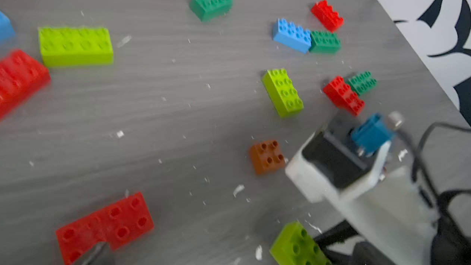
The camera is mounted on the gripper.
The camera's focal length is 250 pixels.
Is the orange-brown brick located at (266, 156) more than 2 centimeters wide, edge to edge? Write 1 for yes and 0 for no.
1
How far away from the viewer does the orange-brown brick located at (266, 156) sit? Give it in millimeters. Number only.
281
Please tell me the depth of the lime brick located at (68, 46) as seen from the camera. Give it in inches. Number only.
9.9
